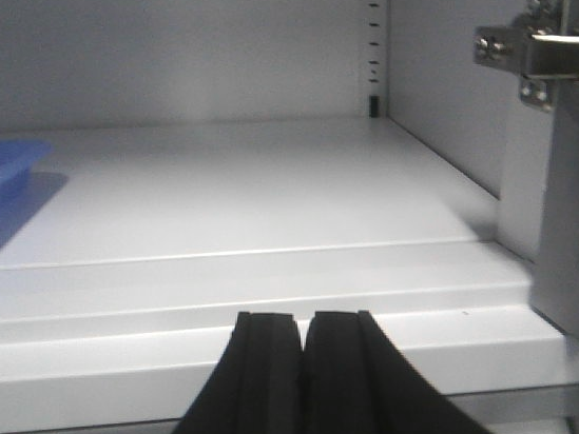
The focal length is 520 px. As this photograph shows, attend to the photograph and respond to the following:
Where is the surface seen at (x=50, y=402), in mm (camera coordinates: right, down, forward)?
(-87, 68, 196)

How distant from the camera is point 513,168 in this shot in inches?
9.95

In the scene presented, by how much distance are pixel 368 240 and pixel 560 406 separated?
0.112 m

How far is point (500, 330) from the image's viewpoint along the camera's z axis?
0.205 metres

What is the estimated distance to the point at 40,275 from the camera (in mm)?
252

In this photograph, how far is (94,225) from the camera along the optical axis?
304 millimetres

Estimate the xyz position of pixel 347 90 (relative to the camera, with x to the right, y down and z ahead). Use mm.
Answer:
(66, -145, 593)

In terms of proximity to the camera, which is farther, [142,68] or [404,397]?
[142,68]

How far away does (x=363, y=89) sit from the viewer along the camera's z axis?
1.942 feet

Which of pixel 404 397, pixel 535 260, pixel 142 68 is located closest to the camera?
pixel 404 397

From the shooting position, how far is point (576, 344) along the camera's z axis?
205 mm

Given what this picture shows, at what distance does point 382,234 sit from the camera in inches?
10.91

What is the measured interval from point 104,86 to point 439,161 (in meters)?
0.373

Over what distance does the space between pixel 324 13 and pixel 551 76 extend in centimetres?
43.0

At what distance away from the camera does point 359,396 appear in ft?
0.273

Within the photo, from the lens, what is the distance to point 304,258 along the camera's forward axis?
9.99 inches

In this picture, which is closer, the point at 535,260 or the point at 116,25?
the point at 535,260

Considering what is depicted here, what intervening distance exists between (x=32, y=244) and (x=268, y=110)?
1.175 feet

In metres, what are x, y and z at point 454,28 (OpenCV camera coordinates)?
(0.120, -0.137, 0.379)

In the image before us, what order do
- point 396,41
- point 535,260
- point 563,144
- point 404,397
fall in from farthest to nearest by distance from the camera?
point 396,41, point 535,260, point 563,144, point 404,397

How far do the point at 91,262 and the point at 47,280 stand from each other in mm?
21

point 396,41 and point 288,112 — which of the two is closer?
point 396,41

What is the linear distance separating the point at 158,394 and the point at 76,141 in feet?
1.250
